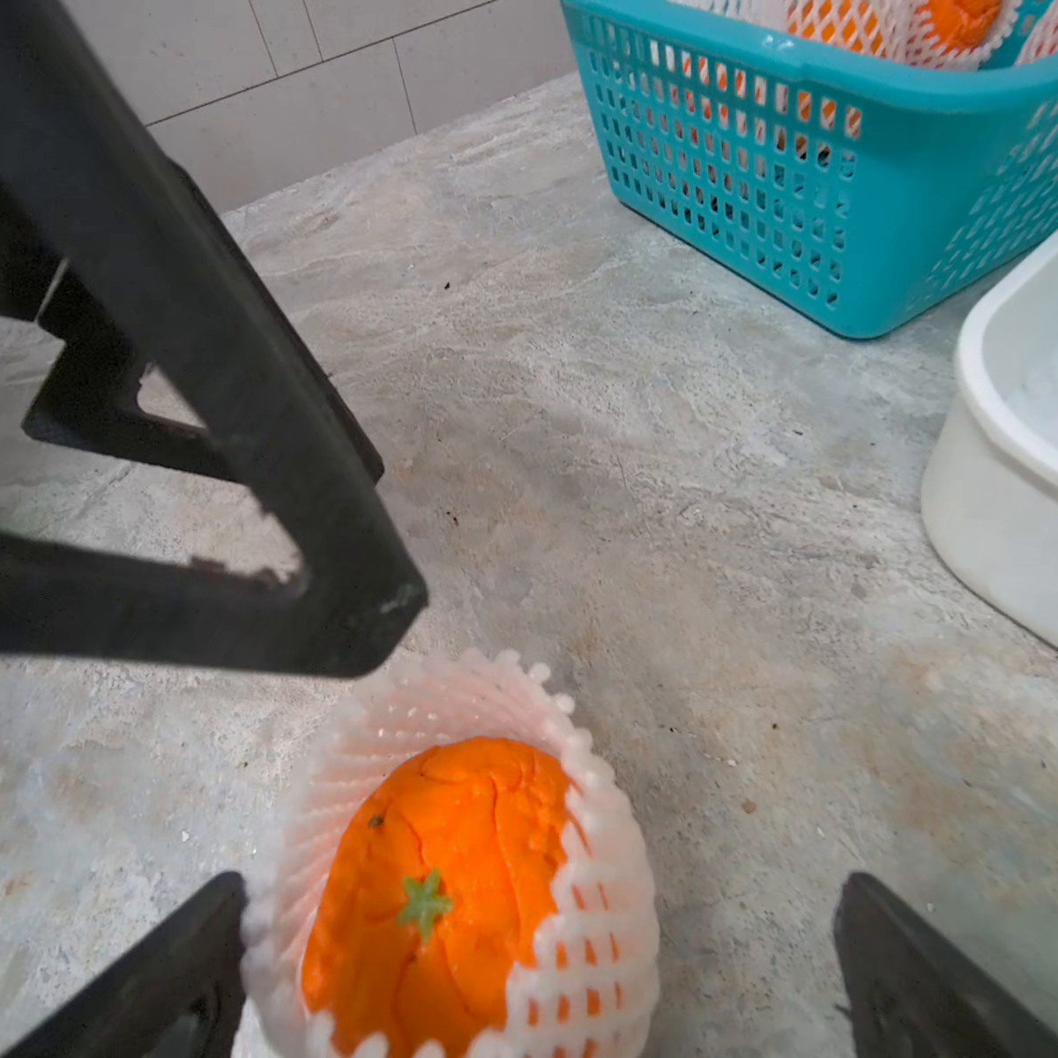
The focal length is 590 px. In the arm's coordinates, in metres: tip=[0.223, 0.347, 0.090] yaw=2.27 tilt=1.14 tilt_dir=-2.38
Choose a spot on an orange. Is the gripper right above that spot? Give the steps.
Orange: at (434, 905)
Where the gripper would land: (538, 900)
Error right in the image ≈ -0.015 m
Error up in the image ≈ -0.001 m
Image right, in the arm's axes = (cos(yaw), sin(yaw)) = (cos(2.27), sin(2.27)) = (-0.644, 0.765)
Image up, in the arm's axes = (-sin(yaw), cos(yaw)) = (-0.765, -0.644)
Move = error right × image right + error up × image up = -0.015 × (-0.644, 0.765) + (-0.001) × (-0.765, -0.644) = (0.010, -0.011) m
New position = tip + move = (0.223, 0.347) + (0.010, -0.011) = (0.233, 0.336) m
Distance to move = √(0.010² + (-0.011)²) = 0.015 m
Lined up (within 0.02 m)? 0.015 < 0.02, so yes
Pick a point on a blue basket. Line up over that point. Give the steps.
Blue basket: at (857, 178)
Where the gripper would land: (538, 900)
Error right in the image ≈ 0.114 m
Error up in the image ≈ 0.212 m
Image right, in the arm's axes = (cos(yaw), sin(yaw)) = (cos(2.27), sin(2.27)) = (-0.644, 0.765)
Image up, in the arm's axes = (-sin(yaw), cos(yaw)) = (-0.765, -0.644)
Move = error right × image right + error up × image up = 0.114 × (-0.644, 0.765) + 0.212 × (-0.765, -0.644) = (-0.236, -0.049) m
New position = tip + move = (0.223, 0.347) + (-0.236, -0.049) = (-0.013, 0.298) m
Distance to move = √((-0.236)² + (-0.049)²) = 0.241 m
Lined up to begin with (within 0.02 m)? 0.241 ≥ 0.02, so no
